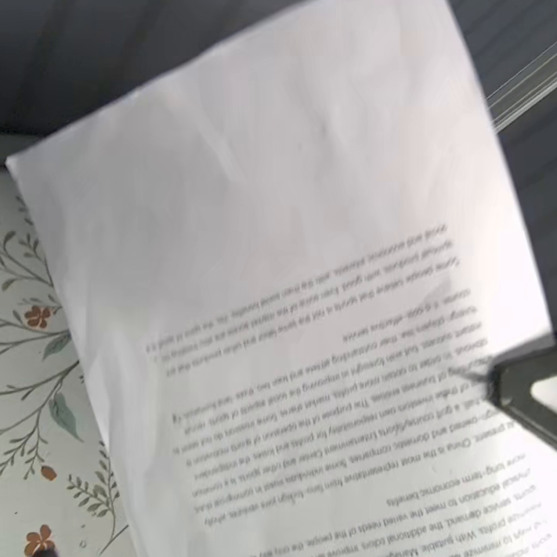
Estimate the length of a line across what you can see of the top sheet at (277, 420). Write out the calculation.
True size ≈ 18.8 cm
Edges: (115, 472), (547, 335)
Size in the image = sqrt((547 - 115)^2 + (472 - 335)^2) = 453 px
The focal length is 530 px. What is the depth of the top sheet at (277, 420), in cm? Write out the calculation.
Distance = focal length * true size / size in the image = 530 * 18.8 / 453 = 22.0 cm
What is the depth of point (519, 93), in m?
0.74
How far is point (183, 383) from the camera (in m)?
0.22
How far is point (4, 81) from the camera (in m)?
0.38
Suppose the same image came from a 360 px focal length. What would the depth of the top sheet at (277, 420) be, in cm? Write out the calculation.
Distance = focal length * true size / size in the image = 360 * 18.8 / 453 = 14.9 cm
